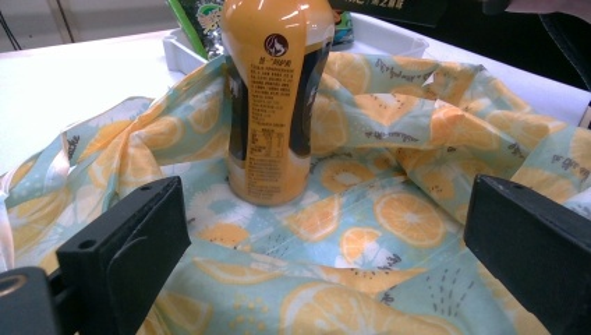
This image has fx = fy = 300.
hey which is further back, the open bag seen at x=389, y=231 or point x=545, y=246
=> The more distant is the open bag seen at x=389, y=231.
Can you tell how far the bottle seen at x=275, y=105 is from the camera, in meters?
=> Looks like 0.170 m.
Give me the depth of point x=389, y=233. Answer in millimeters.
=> Close to 206 mm.
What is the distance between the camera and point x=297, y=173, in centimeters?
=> It's 20.6 cm away.
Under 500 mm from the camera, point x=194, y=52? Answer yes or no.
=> Yes.
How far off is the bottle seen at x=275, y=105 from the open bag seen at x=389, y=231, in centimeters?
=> About 11.6 cm.
